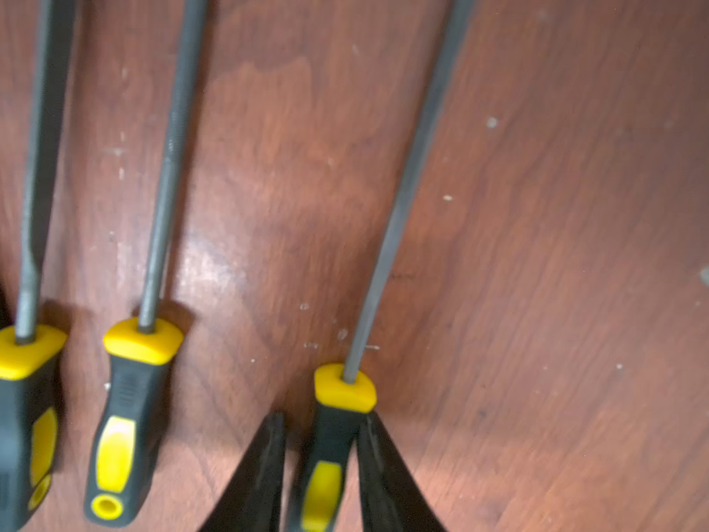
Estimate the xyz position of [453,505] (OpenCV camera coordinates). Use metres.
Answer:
(0.036, 0.082, 0.114)

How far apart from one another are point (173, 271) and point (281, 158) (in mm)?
40

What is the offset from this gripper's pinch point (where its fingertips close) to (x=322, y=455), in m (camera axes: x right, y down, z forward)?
(-0.001, 0.001, -0.010)

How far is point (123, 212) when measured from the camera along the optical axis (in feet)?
0.226

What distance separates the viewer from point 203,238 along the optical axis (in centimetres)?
7.3

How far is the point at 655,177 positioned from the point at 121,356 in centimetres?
14.0

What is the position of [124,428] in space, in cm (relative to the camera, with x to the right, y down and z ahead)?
(-6.1, 4.0, 7.4)

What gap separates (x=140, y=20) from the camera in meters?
0.058

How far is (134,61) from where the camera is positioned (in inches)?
2.35

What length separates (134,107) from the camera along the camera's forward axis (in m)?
0.062

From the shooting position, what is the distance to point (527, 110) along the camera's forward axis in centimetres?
7.3

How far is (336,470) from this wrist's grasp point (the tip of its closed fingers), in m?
0.010

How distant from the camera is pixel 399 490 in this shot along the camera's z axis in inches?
2.72

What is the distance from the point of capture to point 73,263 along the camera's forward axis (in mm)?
71

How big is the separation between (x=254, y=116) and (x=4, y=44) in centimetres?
5.3

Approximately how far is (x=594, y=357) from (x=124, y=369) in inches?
5.26

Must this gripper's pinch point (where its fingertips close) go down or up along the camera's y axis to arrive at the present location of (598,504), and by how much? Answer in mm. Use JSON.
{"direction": "down", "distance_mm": 33}

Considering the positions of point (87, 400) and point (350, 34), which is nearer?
point (350, 34)

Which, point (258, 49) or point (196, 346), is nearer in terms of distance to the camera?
point (258, 49)

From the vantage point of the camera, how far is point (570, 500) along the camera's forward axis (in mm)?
118

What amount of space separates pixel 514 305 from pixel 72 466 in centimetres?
14.8

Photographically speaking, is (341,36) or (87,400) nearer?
(341,36)

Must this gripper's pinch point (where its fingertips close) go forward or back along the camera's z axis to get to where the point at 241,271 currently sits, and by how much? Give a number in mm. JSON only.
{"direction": "back", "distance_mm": 18}

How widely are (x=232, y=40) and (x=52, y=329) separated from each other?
0.085m

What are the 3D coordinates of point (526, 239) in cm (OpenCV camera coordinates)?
(4.5, -0.7, 8.3)
